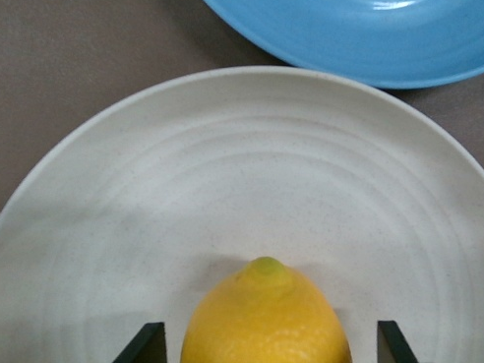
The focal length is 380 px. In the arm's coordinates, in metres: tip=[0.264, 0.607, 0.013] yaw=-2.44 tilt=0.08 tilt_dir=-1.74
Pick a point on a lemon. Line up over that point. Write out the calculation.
Lemon: pixel (267, 351)
Where the gripper would land: (271, 329)
Offset right in the image ~ -0.001 m
Offset up in the image ~ 0.014 m (measured parallel to the ground, though from here the point appears below the landing spot)
Image right, in the arm's axes = (cos(yaw), sin(yaw)) = (cos(-2.44), sin(-2.44)) = (-0.764, -0.645)
Image up, in the arm's axes = (-sin(yaw), cos(yaw)) = (0.645, -0.764)
Move = offset right * image right + offset up * image up = -0.001 * (-0.764, -0.645) + 0.014 * (0.645, -0.764) = (0.010, -0.010) m
Goal = tip + move = (0.264, 0.607) + (0.010, -0.010) = (0.274, 0.597) m
Length of the move = sqrt(0.010**2 + (-0.010)**2) = 0.014 m
Already lined up (within 0.02 m)? 0.014 < 0.02, so yes
